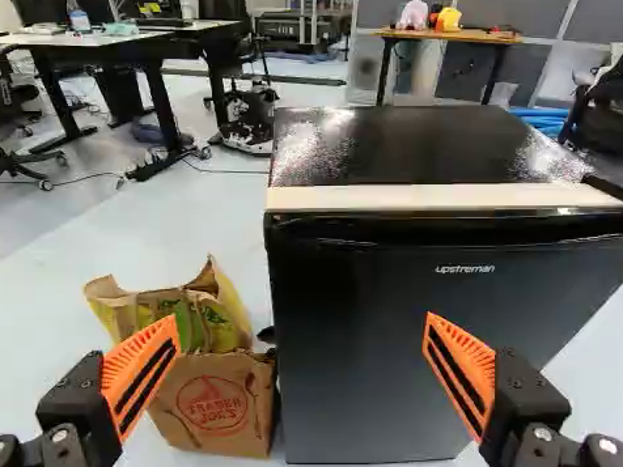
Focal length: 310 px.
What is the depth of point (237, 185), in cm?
198.8
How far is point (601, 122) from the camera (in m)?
1.521
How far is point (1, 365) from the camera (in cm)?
104.2
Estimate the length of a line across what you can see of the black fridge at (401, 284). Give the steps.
Real size ≈ 44.4 cm
Opposite edges: (270, 286), (621, 281)
Size in pixels = √((621 − 270)² + (286 − 281)²) = 351 px
